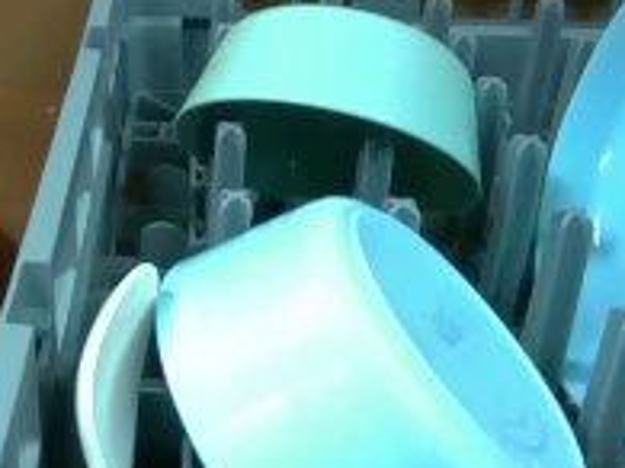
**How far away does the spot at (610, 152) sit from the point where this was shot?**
Approx. 0.405 metres.

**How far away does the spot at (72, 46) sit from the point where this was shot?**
Approx. 0.589 metres.

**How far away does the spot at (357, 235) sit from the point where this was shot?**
Approx. 0.257 metres.

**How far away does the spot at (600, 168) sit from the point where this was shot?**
Approx. 0.405 metres.

